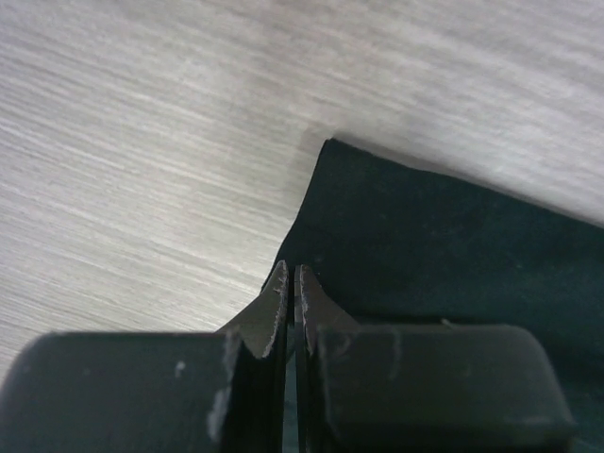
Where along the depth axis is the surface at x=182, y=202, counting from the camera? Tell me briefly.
About 20.4 centimeters from the camera.
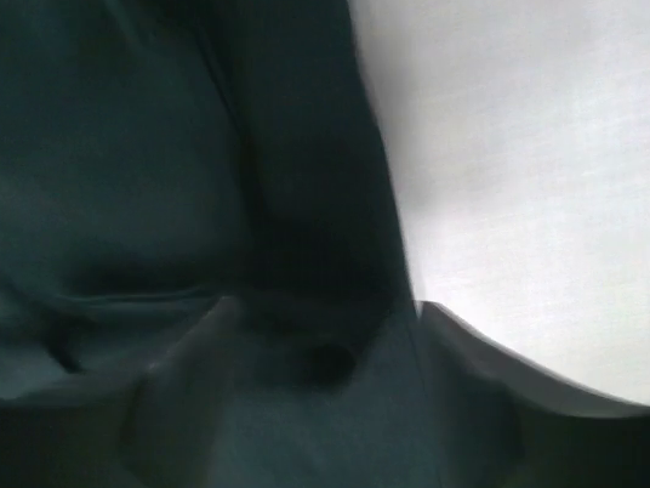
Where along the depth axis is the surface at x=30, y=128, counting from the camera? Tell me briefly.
About 18.5 centimeters from the camera.
